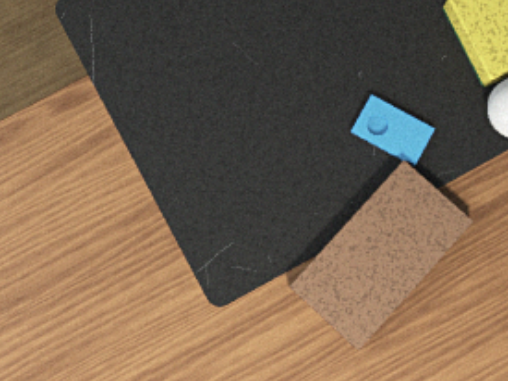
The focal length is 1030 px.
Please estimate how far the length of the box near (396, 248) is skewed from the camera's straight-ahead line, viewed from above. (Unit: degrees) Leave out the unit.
45
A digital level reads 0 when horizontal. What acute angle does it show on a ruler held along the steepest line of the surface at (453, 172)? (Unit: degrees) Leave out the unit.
2
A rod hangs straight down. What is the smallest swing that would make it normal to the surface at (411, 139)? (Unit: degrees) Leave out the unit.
0
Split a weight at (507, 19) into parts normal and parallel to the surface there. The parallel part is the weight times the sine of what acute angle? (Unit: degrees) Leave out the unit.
0
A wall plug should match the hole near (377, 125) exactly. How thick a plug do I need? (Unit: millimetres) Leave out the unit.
23
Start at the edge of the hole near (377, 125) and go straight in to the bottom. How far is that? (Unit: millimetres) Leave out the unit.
6
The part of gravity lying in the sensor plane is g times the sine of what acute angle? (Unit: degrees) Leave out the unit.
8
